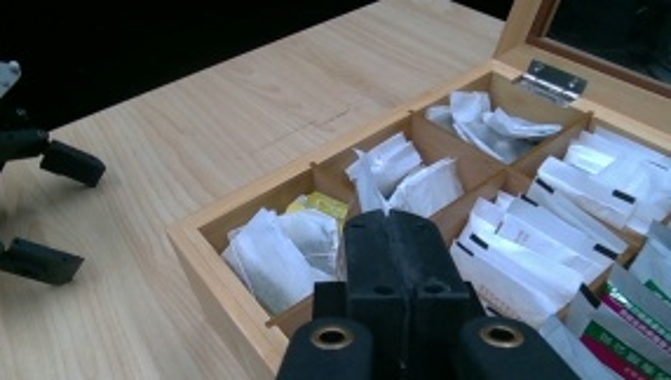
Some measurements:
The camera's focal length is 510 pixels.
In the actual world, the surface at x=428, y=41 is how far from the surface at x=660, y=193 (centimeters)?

33.4cm or so.

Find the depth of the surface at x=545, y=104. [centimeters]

Its depth is about 29.6cm.

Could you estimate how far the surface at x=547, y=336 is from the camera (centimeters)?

Close to 16.6cm.

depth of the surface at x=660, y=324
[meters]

Somewhere near 0.180m.

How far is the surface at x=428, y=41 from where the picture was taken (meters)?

Its depth is about 0.520m.

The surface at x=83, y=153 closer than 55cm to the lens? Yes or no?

Yes.

